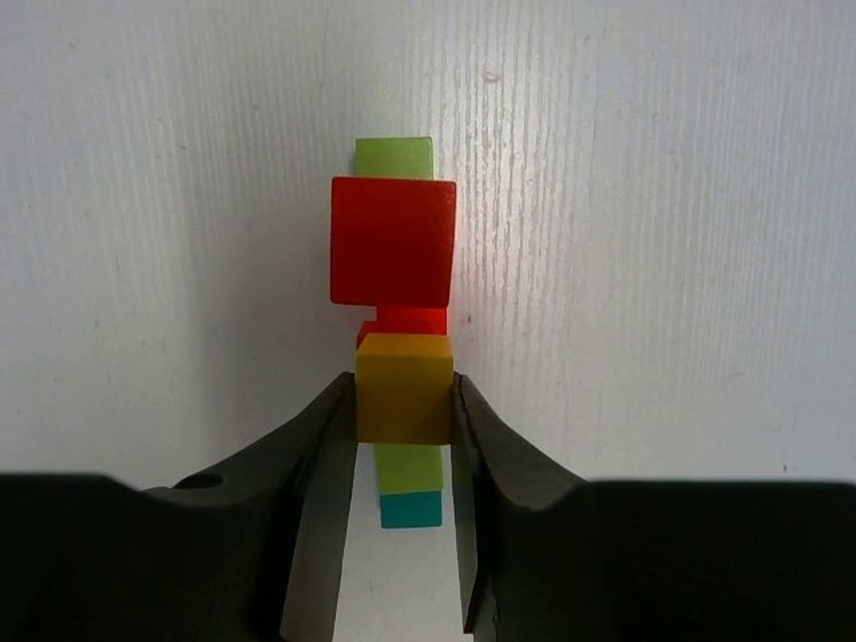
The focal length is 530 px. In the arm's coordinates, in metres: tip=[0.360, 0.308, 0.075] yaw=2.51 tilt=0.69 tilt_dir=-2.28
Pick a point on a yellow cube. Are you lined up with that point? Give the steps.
Yellow cube: pixel (405, 371)
Where the gripper would land if it went straight down: (406, 387)
Offset right in the picture ~ 0.000 m
Offset up in the picture ~ 0.009 m
Picture right, in the arm's axes = (cos(yaw), sin(yaw)) = (cos(2.51), sin(2.51)) = (-0.807, 0.590)
Picture up, in the arm's axes = (-sin(yaw), cos(yaw)) = (-0.590, -0.807)
Move = offset right * picture right + offset up * picture up = 0.000 * (-0.807, 0.590) + 0.009 * (-0.590, -0.807) = (-0.005, -0.007) m
Target = tip + move = (0.360, 0.308) + (-0.005, -0.007) = (0.355, 0.301) m
Length of the move = sqrt((-0.005)**2 + (-0.007)**2) = 0.009 m
Lined up (within 0.02 m)? 0.009 < 0.02, so yes
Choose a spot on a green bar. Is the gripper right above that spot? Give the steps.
Green bar: pixel (381, 157)
Where the gripper would land if it went straight down: (406, 387)
Offset right in the picture ~ -0.008 m
Offset up in the picture ~ 0.066 m
Picture right, in the arm's axes = (cos(yaw), sin(yaw)) = (cos(2.51), sin(2.51)) = (-0.807, 0.590)
Picture up, in the arm's axes = (-sin(yaw), cos(yaw)) = (-0.590, -0.807)
Move = offset right * picture right + offset up * picture up = -0.008 * (-0.807, 0.590) + 0.066 * (-0.590, -0.807) = (-0.032, -0.058) m
Target = tip + move = (0.360, 0.308) + (-0.032, -0.058) = (0.328, 0.250) m
Length of the move = sqrt((-0.032)**2 + (-0.058)**2) = 0.066 m
Lined up (within 0.02 m)? 0.066 >= 0.02, so no
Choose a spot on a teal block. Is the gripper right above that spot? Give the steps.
Teal block: pixel (405, 508)
Where the gripper would land if it went straight down: (406, 387)
Offset right in the picture ~ 0.001 m
Offset up in the picture ~ -0.067 m
Picture right, in the arm's axes = (cos(yaw), sin(yaw)) = (cos(2.51), sin(2.51)) = (-0.807, 0.590)
Picture up, in the arm's axes = (-sin(yaw), cos(yaw)) = (-0.590, -0.807)
Move = offset right * picture right + offset up * picture up = 0.001 * (-0.807, 0.590) + (-0.067) * (-0.590, -0.807) = (0.039, 0.055) m
Target = tip + move = (0.360, 0.308) + (0.039, 0.055) = (0.399, 0.363) m
Length of the move = sqrt(0.039**2 + 0.055**2) = 0.067 m
Lined up (within 0.02 m)? 0.067 >= 0.02, so no
